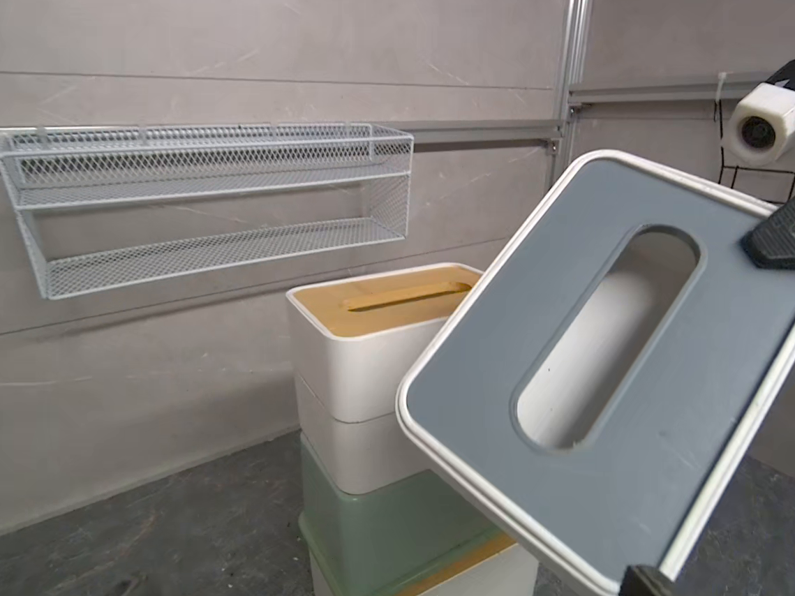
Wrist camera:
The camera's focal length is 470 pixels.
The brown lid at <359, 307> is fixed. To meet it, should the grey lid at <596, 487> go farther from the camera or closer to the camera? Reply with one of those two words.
Farther

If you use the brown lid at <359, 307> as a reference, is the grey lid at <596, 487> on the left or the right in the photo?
Right

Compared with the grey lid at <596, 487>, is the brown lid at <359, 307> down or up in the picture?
Up

